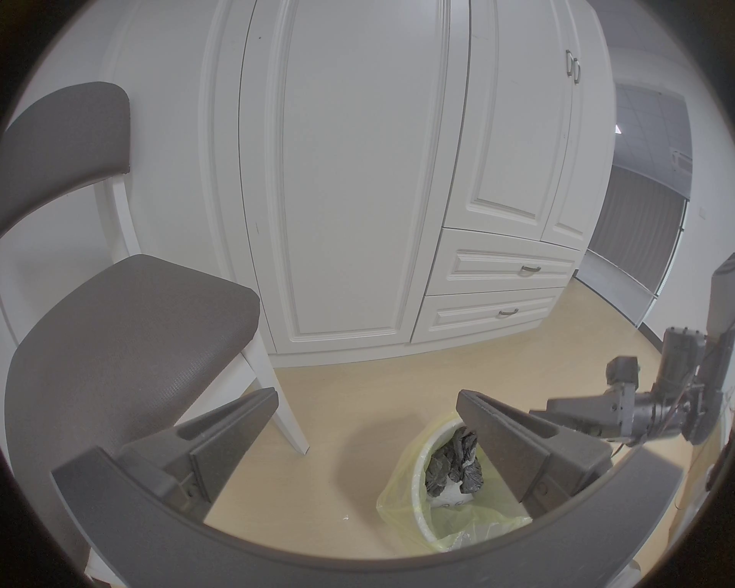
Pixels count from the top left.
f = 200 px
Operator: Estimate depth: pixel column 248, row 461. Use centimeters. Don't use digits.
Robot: Thirty-four centimetres
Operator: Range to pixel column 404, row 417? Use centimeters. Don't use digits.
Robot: Forty-eight centimetres
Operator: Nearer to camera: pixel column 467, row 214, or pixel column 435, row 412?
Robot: Pixel column 467, row 214
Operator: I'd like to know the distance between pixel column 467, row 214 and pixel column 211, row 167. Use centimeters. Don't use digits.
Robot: Fifty-two centimetres
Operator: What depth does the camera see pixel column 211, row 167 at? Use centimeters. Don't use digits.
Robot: Twenty-five centimetres
